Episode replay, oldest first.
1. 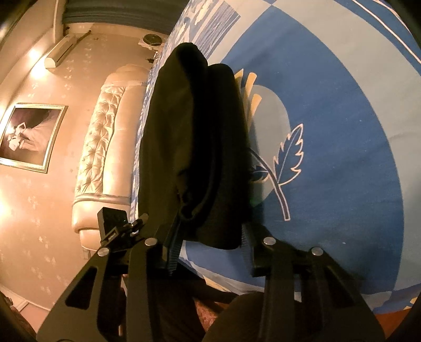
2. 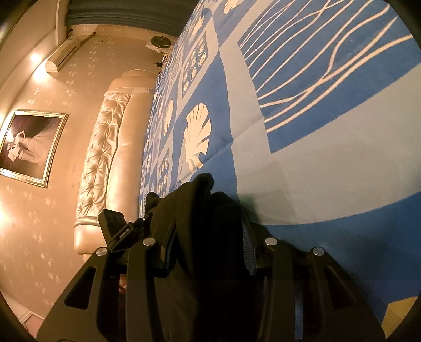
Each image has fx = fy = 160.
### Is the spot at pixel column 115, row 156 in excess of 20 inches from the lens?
Yes.

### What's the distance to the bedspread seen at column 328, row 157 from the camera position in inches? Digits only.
2.5

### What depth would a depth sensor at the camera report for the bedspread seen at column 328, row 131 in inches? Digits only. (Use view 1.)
2.7

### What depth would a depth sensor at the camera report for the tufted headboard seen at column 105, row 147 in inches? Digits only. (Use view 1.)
47.5

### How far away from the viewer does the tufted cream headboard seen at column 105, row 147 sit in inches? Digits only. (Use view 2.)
44.9

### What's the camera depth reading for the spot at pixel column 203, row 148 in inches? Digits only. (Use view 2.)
8.0

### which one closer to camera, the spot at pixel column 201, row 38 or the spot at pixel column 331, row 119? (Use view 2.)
spot at pixel column 331, row 119

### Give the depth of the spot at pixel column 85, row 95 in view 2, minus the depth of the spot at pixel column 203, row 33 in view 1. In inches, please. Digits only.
43.5

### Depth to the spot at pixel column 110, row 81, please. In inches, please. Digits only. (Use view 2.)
60.5

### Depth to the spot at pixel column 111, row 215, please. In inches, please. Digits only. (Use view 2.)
13.0

